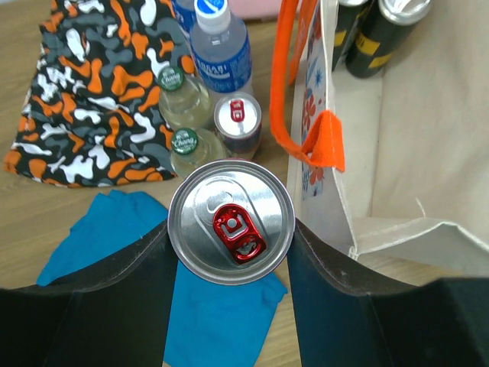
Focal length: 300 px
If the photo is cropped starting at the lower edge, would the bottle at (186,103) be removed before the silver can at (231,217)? no
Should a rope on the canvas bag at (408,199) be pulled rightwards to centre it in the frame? no
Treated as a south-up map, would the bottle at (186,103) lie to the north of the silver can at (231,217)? no
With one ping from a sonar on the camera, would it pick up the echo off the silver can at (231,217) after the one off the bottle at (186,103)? no
